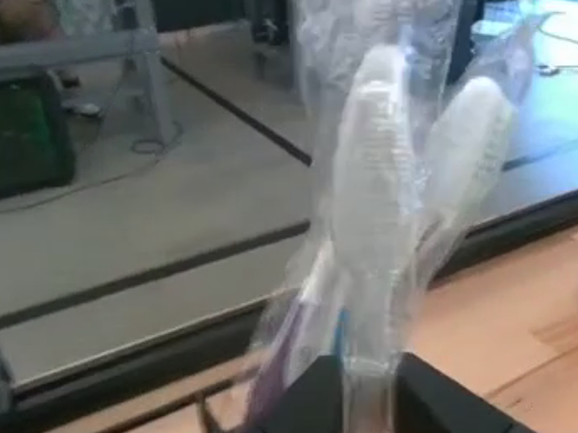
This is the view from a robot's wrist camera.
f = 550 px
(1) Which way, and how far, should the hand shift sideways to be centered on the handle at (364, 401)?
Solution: The sideways correction needed to align the end effector with the handle at (364, 401) is 0.2 cm left.
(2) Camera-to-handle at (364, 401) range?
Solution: The handle at (364, 401) has a depth from the camera of 9.8 cm.
